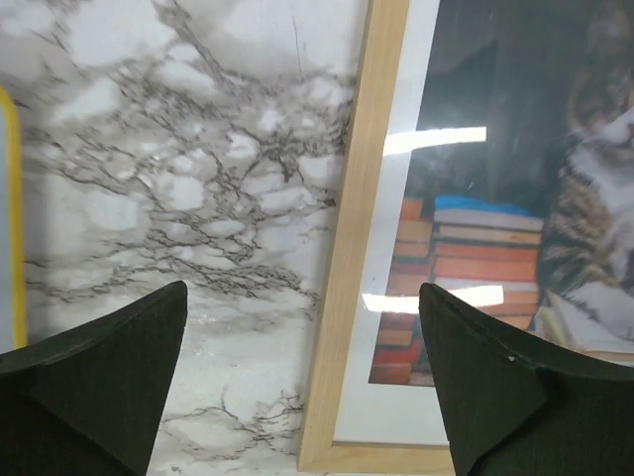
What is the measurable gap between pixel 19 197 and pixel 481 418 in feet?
0.793

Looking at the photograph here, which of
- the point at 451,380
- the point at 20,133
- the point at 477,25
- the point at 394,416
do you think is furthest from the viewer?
the point at 394,416

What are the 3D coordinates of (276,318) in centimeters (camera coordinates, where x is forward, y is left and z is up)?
(26.3, 2.9, -5.1)

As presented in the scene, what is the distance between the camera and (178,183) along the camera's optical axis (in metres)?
0.238

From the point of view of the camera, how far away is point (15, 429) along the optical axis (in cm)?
6.5

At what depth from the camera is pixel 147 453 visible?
0.375 feet

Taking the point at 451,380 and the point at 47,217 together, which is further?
the point at 47,217

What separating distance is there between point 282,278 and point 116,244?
0.106m

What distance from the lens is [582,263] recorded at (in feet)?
0.946

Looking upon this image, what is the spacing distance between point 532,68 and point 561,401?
0.261m

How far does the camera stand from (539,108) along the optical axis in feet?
0.862

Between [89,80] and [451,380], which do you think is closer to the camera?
[451,380]

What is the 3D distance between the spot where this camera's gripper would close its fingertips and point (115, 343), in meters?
0.070

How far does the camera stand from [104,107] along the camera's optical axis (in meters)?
0.225

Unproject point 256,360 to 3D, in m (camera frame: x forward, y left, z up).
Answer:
(0.266, 0.044, -0.081)

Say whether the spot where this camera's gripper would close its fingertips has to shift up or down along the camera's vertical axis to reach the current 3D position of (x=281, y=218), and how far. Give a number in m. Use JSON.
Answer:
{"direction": "up", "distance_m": 0.034}

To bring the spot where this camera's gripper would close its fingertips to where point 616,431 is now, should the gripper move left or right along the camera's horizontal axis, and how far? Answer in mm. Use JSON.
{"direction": "right", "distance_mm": 49}

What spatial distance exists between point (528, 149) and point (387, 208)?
10.8cm

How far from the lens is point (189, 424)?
26.7 cm

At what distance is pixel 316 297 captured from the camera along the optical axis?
0.266 meters

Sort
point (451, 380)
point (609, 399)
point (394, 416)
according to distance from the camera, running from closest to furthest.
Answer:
point (609, 399) < point (451, 380) < point (394, 416)

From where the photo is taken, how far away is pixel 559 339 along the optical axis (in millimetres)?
297

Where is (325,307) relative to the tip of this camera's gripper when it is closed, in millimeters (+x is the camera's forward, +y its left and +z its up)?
(115, -10, -25)

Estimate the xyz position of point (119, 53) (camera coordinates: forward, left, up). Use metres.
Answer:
(0.221, 0.116, 0.109)

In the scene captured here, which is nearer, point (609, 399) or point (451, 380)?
point (609, 399)
